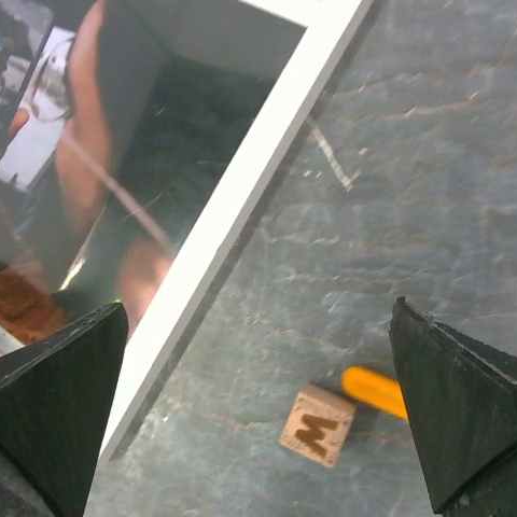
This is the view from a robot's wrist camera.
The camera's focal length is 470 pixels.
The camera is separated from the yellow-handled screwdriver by 249 millimetres.
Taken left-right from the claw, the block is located 31 millimetres to the right.
